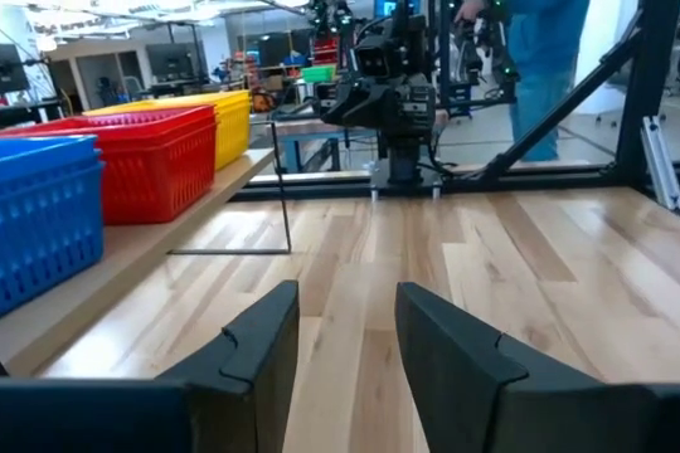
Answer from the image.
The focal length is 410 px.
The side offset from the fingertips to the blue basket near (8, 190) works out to 15 centimeters left.
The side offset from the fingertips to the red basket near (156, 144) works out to 12 centimeters left.
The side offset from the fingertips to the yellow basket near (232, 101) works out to 10 centimeters left.
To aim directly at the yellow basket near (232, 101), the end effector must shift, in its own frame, up.
